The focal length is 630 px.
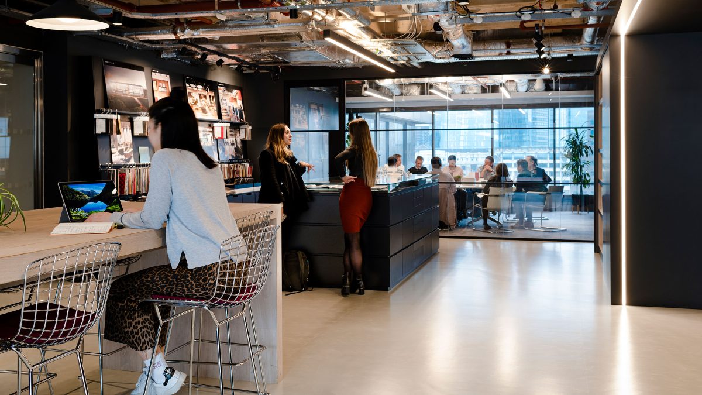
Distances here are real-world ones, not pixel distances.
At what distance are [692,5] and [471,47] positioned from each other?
4.15 metres

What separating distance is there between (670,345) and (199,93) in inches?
283

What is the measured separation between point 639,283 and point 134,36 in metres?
5.91

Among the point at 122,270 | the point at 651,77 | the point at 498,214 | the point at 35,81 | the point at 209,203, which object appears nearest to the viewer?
the point at 209,203

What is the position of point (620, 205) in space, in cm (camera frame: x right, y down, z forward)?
(239, 7, 561)

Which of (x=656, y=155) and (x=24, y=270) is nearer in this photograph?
(x=24, y=270)

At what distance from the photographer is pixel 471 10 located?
7.82 metres

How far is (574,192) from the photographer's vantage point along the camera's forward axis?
9.82m

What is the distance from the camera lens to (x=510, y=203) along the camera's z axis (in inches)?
402

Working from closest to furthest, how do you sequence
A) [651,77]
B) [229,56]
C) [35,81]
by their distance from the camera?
[651,77]
[35,81]
[229,56]

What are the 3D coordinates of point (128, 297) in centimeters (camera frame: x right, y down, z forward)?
(-107, 48, 304)

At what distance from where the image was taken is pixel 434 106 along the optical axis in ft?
34.5

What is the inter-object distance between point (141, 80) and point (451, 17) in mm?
4045

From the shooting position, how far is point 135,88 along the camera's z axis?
798 centimetres

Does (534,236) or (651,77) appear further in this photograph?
(534,236)

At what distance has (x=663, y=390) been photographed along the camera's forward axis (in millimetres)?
3596

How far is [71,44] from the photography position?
280 inches

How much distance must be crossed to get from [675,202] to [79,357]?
489 centimetres

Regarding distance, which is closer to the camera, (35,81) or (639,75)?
(639,75)

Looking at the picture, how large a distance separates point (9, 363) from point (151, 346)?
1.67 metres

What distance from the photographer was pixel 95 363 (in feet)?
13.6

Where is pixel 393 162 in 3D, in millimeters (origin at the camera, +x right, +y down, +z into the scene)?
(720, -586, 10727)

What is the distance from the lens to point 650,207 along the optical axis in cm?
552
